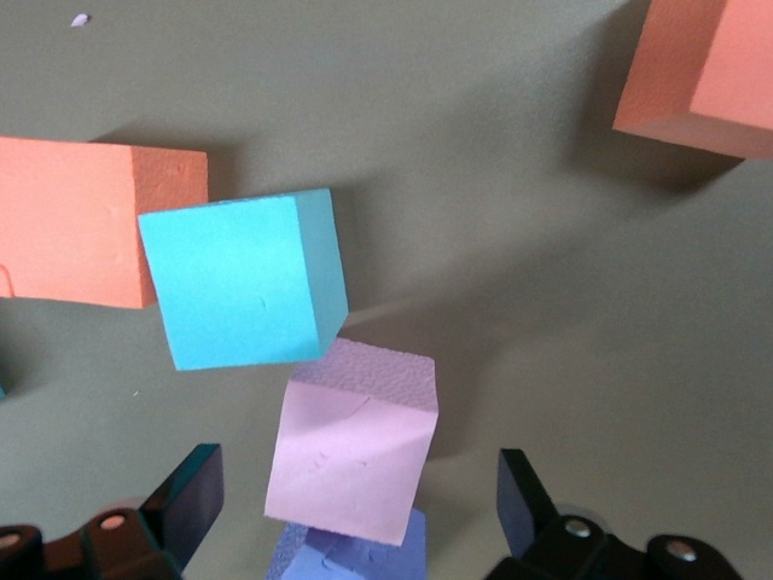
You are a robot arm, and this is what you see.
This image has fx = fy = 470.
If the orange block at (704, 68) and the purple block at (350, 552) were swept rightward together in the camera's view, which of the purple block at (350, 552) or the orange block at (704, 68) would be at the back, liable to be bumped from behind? The purple block.
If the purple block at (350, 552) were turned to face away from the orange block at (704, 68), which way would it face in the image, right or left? Left.
